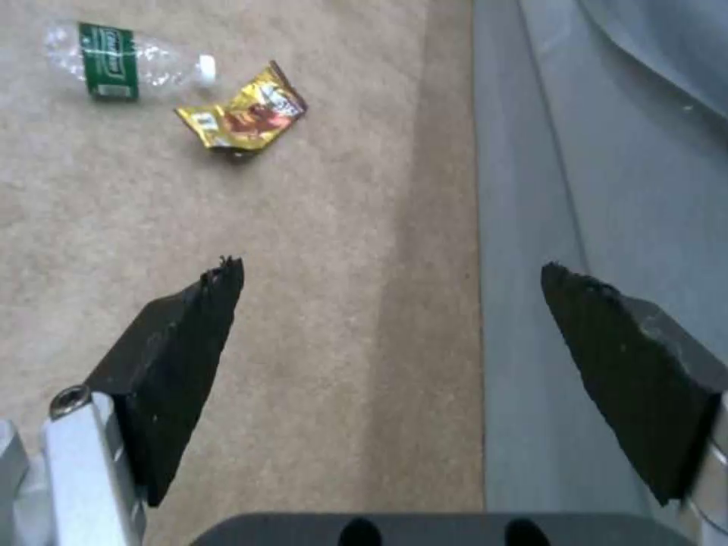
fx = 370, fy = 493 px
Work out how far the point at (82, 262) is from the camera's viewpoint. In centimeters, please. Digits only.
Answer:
35
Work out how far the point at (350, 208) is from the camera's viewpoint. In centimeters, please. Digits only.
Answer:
51
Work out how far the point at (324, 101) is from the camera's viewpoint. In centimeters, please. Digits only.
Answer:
62
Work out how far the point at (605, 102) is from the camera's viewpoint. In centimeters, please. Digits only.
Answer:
27
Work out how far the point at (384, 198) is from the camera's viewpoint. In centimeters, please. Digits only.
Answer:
54
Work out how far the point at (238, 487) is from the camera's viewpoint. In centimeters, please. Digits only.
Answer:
30
